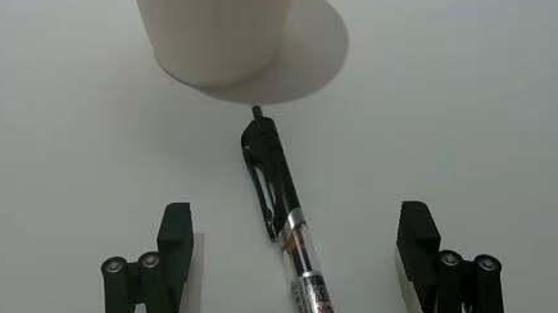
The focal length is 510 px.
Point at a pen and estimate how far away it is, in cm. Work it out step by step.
Position in the image: (263, 152)
Edges: (264, 221), (301, 210)
Span in pixels = √((301 - 264)² + (221 - 210)²) = 39 px
Actual span ≈ 1.5 cm
Distance = focal length × actual span / span in pixels = 510 × 1.5 / 39 = 19.6 cm
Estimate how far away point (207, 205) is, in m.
0.196
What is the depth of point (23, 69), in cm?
23.3
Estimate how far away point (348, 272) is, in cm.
18.2
